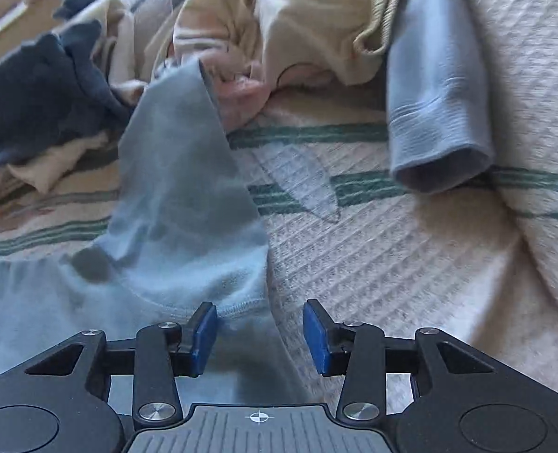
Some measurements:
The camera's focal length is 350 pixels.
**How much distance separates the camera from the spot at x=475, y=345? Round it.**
Approx. 14 centimetres.

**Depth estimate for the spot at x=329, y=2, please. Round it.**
Approx. 20 centimetres.

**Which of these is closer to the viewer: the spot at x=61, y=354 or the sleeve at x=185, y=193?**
The spot at x=61, y=354.

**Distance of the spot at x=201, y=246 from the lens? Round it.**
Approx. 21 centimetres.

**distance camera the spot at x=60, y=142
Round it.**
Approx. 28 centimetres.

